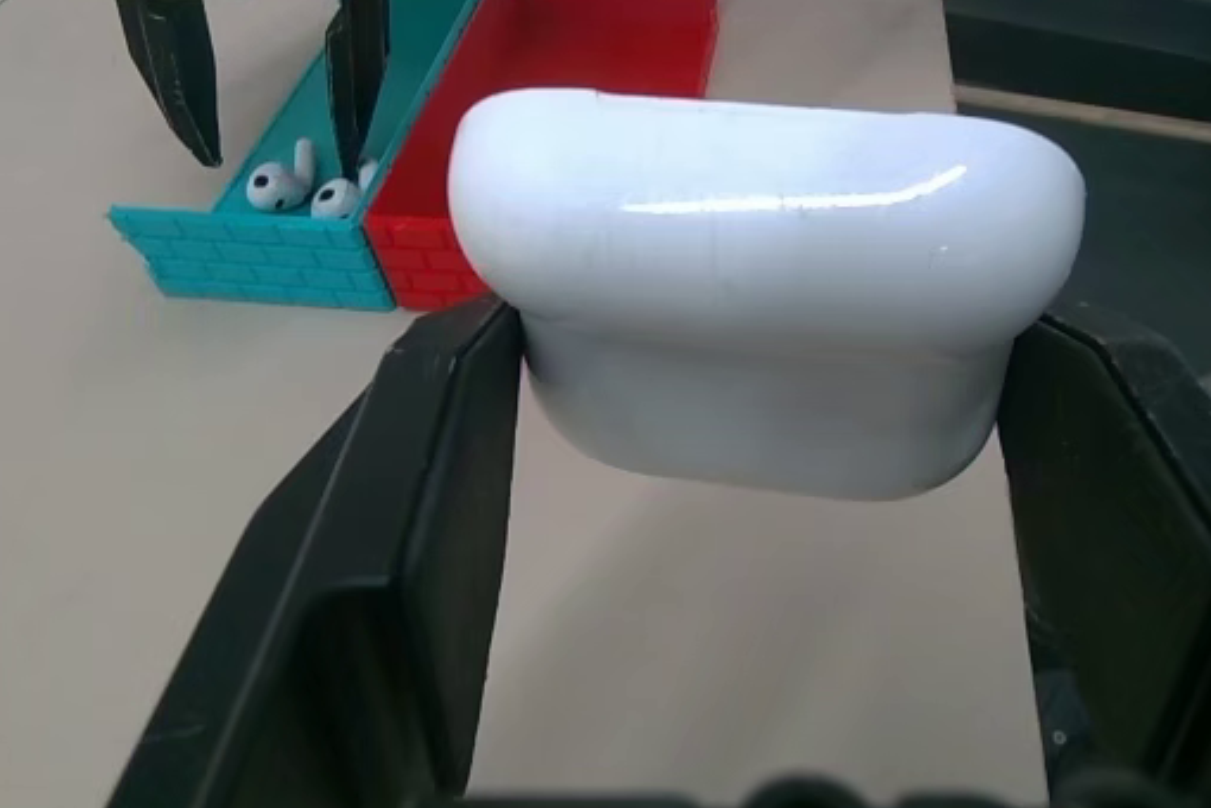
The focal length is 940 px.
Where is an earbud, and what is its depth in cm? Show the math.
Position in the image: (274, 186)
Edge pixels: (252, 203), (313, 162)
Size in pixels = √((313 - 252)² + (203 - 162)²) = 73 px
Actual size ≈ 2.2 cm
Distance from the camera = focal length × actual size / size in pixels = 940 × 2.2 / 73 = 28.3 cm
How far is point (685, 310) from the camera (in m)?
0.08
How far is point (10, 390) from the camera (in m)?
0.24
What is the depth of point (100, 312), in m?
0.26
